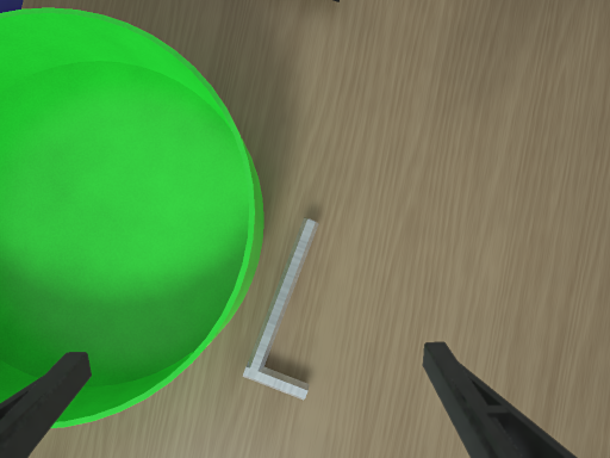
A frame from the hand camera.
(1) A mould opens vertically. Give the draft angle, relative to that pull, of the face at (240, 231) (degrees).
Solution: 90
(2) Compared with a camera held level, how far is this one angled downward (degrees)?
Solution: 87
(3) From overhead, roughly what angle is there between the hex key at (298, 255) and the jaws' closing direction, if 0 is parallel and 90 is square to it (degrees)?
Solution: 68
